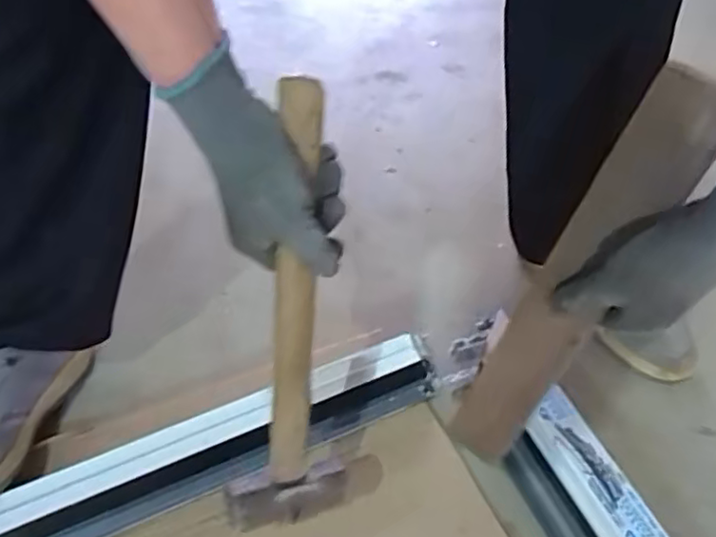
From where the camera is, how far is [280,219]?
1.452ft

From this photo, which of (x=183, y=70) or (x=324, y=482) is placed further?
(x=324, y=482)

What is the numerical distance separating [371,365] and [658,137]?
0.40m

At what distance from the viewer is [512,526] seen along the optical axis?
63.6 cm

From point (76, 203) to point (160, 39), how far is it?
252 millimetres

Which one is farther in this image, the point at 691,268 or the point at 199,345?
the point at 199,345

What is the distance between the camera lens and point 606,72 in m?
0.61

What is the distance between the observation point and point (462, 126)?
1.16 m

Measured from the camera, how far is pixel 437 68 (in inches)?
50.73

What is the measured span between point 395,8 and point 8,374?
3.802 ft

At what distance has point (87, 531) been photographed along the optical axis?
613 mm

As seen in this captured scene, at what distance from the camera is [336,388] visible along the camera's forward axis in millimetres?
723

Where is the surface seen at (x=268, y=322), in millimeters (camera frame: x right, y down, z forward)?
(-112, 69, 794)

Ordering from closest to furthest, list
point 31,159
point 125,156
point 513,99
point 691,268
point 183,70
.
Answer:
point 183,70 < point 691,268 < point 31,159 < point 125,156 < point 513,99

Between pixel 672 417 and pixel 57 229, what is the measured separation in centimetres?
70.9

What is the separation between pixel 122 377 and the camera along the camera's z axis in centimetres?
75.6

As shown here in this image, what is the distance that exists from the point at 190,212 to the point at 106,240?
0.39 metres

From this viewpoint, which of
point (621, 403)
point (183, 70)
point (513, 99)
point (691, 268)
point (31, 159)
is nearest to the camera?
point (183, 70)

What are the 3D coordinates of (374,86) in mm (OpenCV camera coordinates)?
(28, -339, 1259)

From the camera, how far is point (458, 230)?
0.99m

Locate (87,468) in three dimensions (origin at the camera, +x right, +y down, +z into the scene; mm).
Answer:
(-278, 206, 637)

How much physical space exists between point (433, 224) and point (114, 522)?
609mm

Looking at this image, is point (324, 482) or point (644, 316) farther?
point (324, 482)
